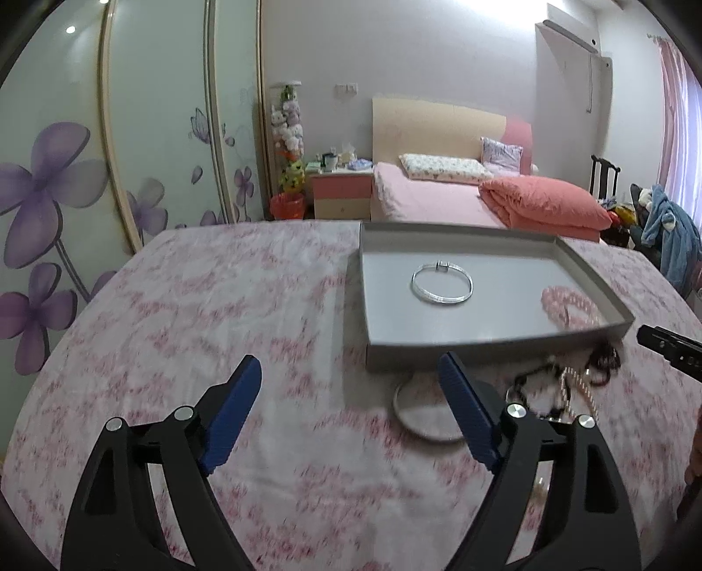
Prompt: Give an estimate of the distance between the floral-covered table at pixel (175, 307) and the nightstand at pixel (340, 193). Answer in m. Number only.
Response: 1.833

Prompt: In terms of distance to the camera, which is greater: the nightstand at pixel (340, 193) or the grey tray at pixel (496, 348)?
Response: nightstand

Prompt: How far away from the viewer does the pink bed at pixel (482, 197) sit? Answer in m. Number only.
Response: 1.474

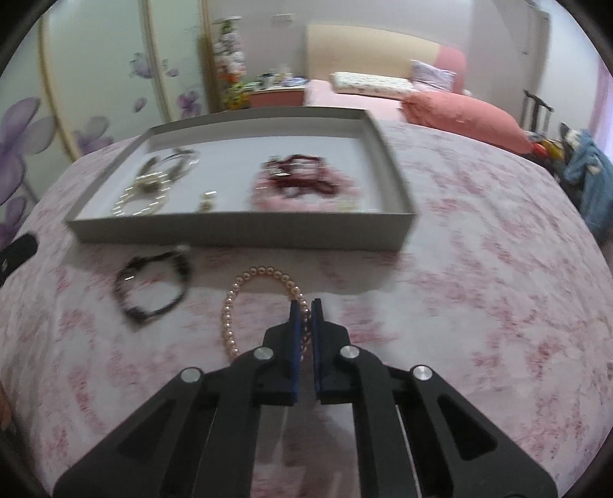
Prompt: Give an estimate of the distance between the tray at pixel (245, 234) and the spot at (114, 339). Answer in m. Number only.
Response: 0.123

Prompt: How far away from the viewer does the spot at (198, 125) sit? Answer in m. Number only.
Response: 0.280

